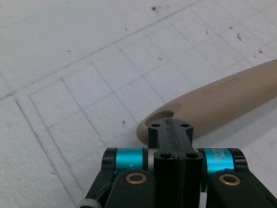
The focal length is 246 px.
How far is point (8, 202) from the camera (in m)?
0.111
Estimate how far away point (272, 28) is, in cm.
16.2
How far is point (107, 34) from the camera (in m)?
0.156
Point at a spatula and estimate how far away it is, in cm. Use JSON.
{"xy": [254, 88], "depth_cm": 11.3}
